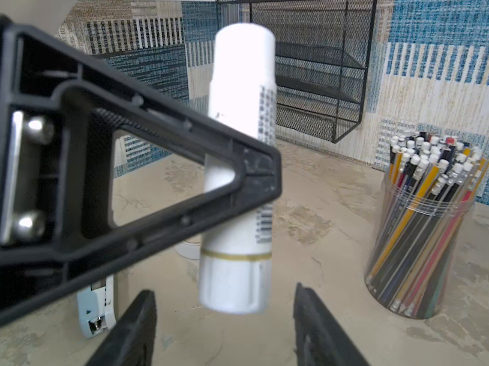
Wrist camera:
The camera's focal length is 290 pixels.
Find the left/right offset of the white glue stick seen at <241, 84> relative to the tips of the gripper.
Right by 0.006 meters.
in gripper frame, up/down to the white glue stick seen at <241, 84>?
Up by 0.060 meters.
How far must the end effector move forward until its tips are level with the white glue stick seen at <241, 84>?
About 0.034 meters.
